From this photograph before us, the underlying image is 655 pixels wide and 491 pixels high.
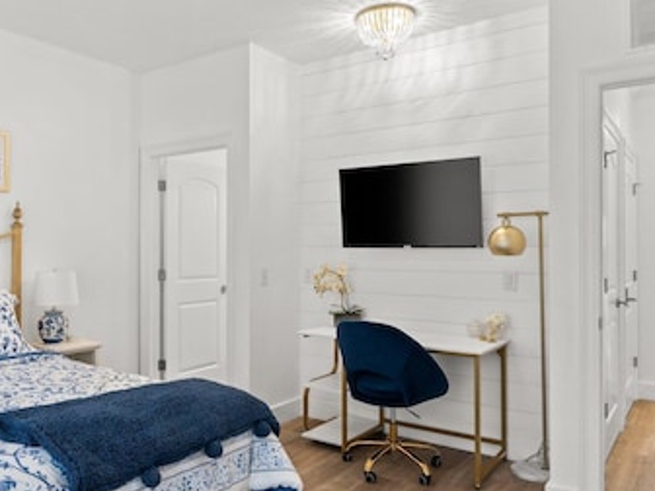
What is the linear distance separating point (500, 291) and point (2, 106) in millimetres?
3408

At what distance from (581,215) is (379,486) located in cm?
176

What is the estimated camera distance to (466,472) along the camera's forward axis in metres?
3.72

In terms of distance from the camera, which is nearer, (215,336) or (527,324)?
(527,324)

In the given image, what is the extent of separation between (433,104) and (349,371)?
1.86m

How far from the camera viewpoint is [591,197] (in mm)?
3114

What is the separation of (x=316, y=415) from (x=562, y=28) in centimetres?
307

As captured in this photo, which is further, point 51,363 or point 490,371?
point 490,371

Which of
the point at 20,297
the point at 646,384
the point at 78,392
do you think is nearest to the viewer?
the point at 78,392

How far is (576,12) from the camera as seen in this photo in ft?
10.3

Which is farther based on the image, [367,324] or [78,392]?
[367,324]

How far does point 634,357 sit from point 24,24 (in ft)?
17.5

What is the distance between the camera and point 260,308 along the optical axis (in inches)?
173

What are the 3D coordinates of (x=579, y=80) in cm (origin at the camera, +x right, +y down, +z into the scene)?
(116, -77, 311)

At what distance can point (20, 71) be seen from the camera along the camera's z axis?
3966 millimetres

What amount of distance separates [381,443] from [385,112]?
2223 mm

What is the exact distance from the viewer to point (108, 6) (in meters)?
3.59

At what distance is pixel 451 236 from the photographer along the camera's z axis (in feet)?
13.4

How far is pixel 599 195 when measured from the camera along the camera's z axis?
123 inches

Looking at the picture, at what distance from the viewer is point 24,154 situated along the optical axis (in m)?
3.98

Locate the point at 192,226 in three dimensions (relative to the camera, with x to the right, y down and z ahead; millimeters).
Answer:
(-1166, -156, 5169)

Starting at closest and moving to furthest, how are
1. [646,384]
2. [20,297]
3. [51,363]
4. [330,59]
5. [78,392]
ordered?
[78,392] → [51,363] → [20,297] → [330,59] → [646,384]

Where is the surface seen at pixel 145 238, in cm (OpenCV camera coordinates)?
(-144, -5, 474)
